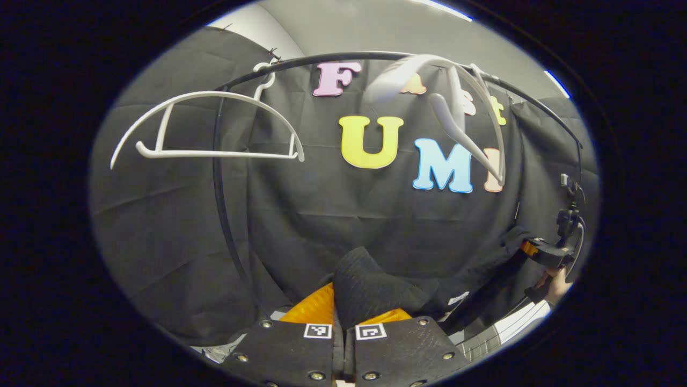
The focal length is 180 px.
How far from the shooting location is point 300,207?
0.794m

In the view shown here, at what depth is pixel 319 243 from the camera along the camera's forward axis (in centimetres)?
81.6

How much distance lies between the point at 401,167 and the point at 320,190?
0.396 metres

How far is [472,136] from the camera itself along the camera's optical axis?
675mm

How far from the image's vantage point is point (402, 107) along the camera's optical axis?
74.3 centimetres

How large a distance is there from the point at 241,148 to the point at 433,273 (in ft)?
4.268

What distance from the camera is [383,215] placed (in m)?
0.782

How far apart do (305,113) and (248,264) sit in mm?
981

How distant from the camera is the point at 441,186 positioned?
739 mm

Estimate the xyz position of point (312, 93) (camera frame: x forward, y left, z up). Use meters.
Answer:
(0.773, 0.171, 0.641)

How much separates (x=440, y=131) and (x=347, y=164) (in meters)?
0.530

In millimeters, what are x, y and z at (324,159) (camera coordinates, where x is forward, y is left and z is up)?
(782, 86, 193)

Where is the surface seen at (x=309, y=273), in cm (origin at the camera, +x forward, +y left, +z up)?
(84.4, 18.6, -48.5)

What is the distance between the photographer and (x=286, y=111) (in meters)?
0.781

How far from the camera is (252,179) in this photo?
2.589 ft

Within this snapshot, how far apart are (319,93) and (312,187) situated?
1.942ft

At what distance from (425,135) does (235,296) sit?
58.79 inches

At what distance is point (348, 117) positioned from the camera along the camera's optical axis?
766mm
